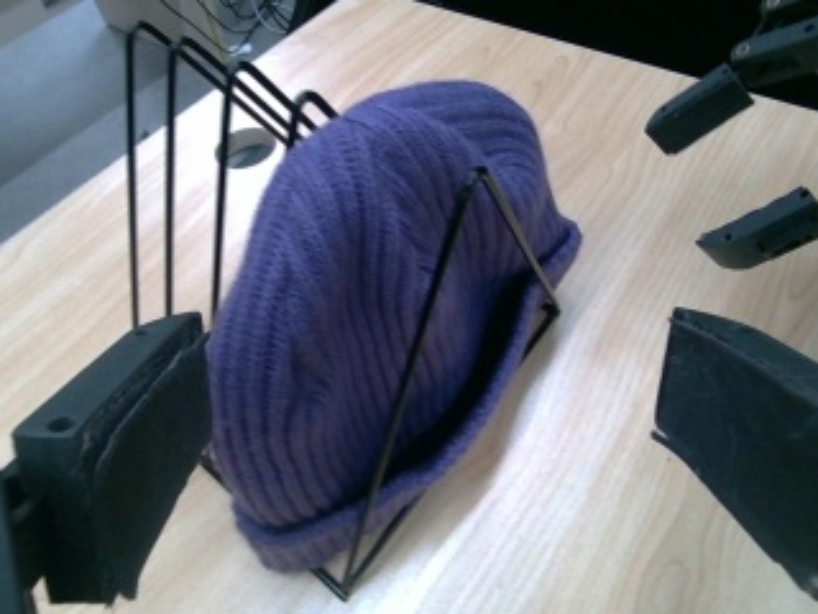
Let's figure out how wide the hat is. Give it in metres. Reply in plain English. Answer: 0.189 meters wide.
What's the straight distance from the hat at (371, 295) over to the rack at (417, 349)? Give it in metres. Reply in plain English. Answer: The distance is about 0.021 meters.
